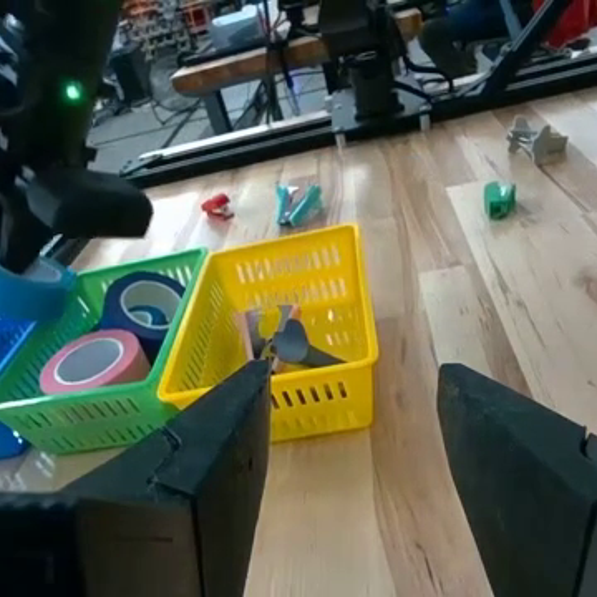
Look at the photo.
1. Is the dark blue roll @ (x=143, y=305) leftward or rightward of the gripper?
From what I can see, left.
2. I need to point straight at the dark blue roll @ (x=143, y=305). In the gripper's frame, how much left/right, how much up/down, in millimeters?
It's 131 millimeters left and 79 millimeters down in the gripper's frame.
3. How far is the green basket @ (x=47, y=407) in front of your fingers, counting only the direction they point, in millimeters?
About 160 millimeters.
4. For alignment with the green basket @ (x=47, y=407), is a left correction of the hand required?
yes
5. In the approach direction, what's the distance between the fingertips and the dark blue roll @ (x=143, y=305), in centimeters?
Roughly 26.7 centimeters ahead of the tips.
